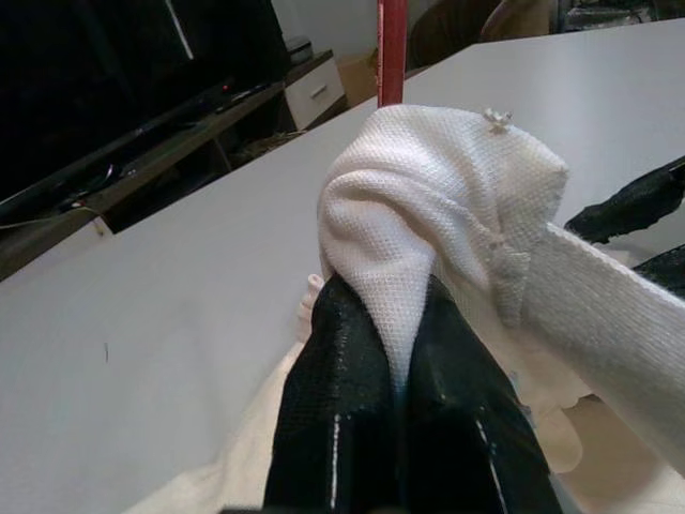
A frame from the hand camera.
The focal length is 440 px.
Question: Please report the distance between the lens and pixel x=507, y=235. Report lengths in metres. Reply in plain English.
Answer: In camera coordinates, pixel x=507, y=235 has a depth of 0.081 m.

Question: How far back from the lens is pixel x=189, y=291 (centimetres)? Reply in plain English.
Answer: The z-distance from the camera to pixel x=189, y=291 is 39.0 cm.

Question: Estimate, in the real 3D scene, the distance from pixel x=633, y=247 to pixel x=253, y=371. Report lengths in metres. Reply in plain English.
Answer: Pixel x=253, y=371 lies at a distance from pixel x=633, y=247 of about 0.242 m.

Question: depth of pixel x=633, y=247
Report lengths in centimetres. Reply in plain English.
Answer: The camera is separated from pixel x=633, y=247 by 25.2 cm.

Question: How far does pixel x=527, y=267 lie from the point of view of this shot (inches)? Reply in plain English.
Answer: Pixel x=527, y=267 lies at roughly 3.2 in from the camera.

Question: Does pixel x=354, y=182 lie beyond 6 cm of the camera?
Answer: yes

